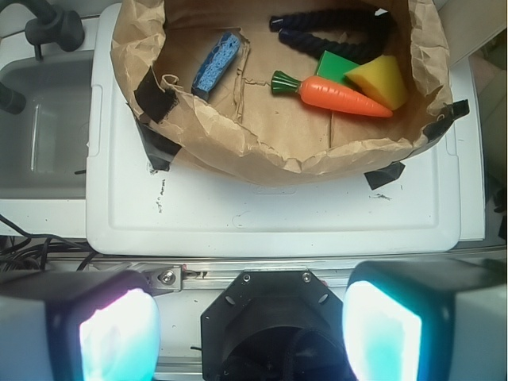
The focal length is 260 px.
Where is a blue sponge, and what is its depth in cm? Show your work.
Location: (217, 63)
Endpoints: (205, 57), (225, 70)
Span in the image = √((225 − 205)² + (70 − 57)²) = 24 px
True span ≈ 2.4 cm
Distance = focal length × true span ÷ span in the image = 260 × 2.4 ÷ 24 = 26.0 cm
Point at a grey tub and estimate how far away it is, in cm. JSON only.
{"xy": [40, 128], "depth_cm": 31.0}
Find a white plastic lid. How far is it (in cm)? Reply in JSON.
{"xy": [278, 215], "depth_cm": 28.3}
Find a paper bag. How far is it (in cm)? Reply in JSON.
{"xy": [238, 143], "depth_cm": 16.0}
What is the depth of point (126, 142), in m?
0.29
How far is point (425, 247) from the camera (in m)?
0.28
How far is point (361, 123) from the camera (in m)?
0.28
